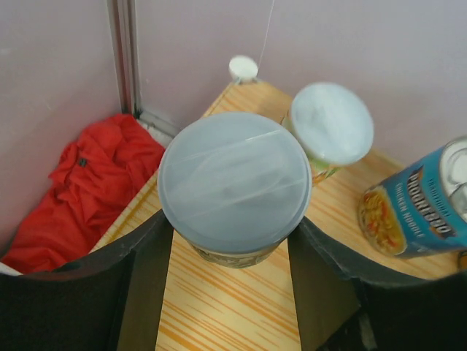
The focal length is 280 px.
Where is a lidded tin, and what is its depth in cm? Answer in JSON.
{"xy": [233, 179], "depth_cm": 12.6}
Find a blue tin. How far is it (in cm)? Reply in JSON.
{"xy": [419, 208], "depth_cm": 22.2}
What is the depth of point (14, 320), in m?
0.050
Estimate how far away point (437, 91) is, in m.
0.357
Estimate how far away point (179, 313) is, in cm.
21.9
